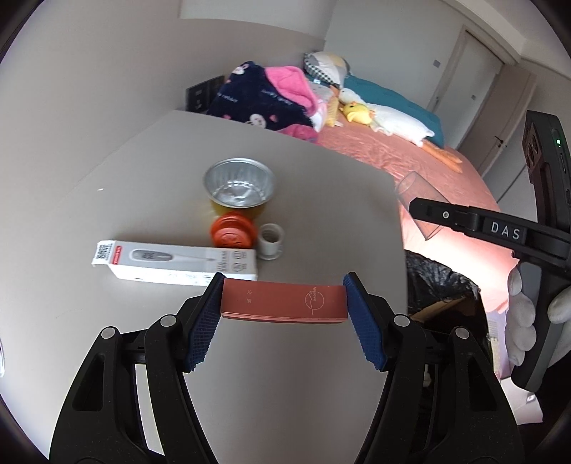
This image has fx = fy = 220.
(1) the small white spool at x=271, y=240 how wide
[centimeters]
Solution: 2.4 centimeters
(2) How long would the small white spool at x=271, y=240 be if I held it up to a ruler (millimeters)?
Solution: 37 millimeters
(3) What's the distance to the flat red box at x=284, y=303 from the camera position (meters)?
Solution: 0.104 meters
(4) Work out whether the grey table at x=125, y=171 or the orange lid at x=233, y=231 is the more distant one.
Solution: the grey table
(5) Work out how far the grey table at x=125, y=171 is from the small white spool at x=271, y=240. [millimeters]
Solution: 247 millimeters
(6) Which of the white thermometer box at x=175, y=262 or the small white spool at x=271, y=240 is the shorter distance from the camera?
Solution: the white thermometer box
